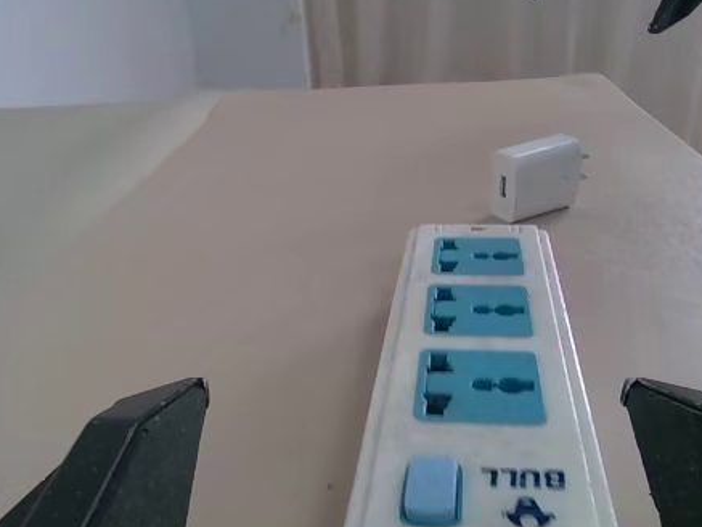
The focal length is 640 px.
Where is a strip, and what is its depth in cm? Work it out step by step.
Position in the image: (492, 431)
Opposite edges: (357, 468), (594, 437)
Apparent size = √((594 − 357)² + (468 − 437)²) = 239 px
Real size ≈ 5.4 cm
Depth = focal length × real size ÷ apparent size = 640 × 5.4 ÷ 239 = 14.5 cm
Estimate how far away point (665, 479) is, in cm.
9.0
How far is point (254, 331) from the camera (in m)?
0.27
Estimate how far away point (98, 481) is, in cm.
6.7
